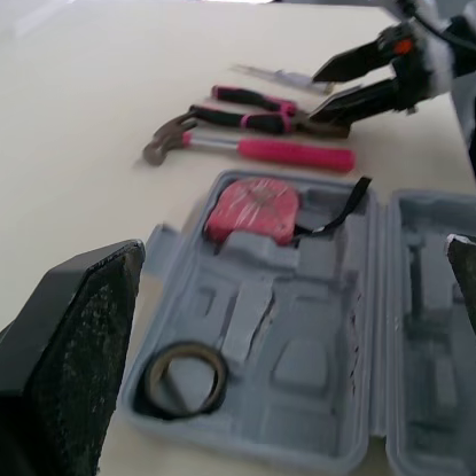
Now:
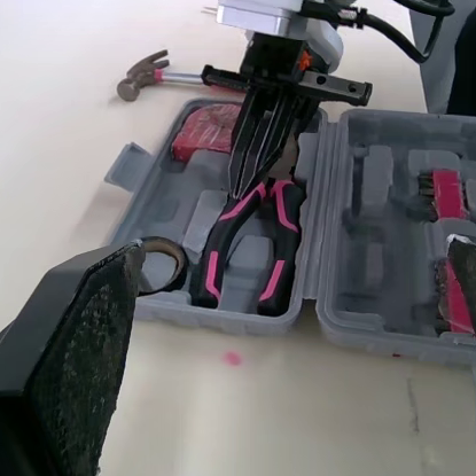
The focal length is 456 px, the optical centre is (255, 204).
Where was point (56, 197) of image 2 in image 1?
hidden
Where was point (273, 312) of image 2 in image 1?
[333, 450]
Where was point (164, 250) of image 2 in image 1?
[200, 355]
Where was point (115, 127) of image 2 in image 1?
[140, 196]
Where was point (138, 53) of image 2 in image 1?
[164, 112]
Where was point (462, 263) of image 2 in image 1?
on the gripper
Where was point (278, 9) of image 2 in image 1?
moved
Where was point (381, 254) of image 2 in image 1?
[450, 371]
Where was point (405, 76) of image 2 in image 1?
[450, 149]
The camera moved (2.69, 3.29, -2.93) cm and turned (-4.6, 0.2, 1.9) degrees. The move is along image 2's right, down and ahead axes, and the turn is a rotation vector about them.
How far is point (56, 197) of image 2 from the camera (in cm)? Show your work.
Match in image 1: hidden, so can't triangulate
Depth by eye ≈ 32.3 cm
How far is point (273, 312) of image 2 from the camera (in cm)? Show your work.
Match in image 1: (333, 450)
Lens distortion: small
With the camera's turn undone = (333, 450) rotated by (4.6, -0.2, -1.9) degrees = (336, 402)
Disparity in y = 402 - 312 = 90 px
Pixels from centre = 402 - 204 = 198 px
Depth = (focal length * move down - pixels from centre * move ahead) / disparity = (456 * 3.29 - 198 * (-2.93)) / 90 = (1500.24 - (-580.14)) / 90 = 2080.38 / 90 = 23.1 cm
